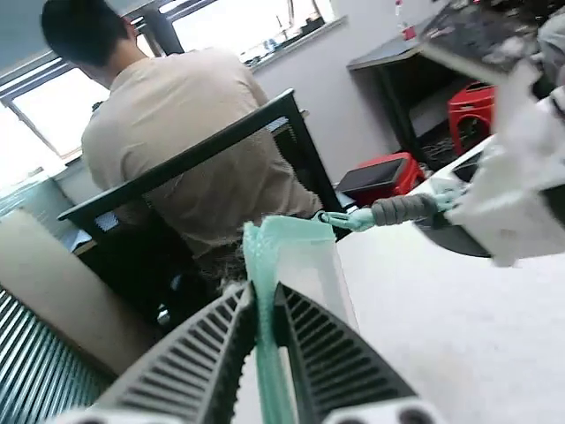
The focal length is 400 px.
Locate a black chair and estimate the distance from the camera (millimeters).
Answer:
[221, 149], 735 millimeters

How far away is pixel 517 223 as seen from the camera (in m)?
0.195

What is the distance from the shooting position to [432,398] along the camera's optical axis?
0.328 m

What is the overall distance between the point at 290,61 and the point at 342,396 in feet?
7.390

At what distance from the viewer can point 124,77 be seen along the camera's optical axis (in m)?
0.824

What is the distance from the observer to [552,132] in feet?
0.575

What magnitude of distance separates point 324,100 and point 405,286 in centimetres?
194.1

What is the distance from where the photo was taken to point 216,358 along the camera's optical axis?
0.096m

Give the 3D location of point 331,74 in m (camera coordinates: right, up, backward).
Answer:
(0.263, 0.773, -2.228)

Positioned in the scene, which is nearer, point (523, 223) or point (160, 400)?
point (160, 400)

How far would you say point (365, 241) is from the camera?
0.580m

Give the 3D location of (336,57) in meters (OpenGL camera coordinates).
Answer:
(0.291, 0.860, -2.213)

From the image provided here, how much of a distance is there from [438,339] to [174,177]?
0.545 metres

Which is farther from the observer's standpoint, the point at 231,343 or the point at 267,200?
the point at 267,200

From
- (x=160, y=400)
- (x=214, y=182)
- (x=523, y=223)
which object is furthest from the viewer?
(x=214, y=182)

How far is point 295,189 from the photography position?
0.828m

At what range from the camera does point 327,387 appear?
89mm
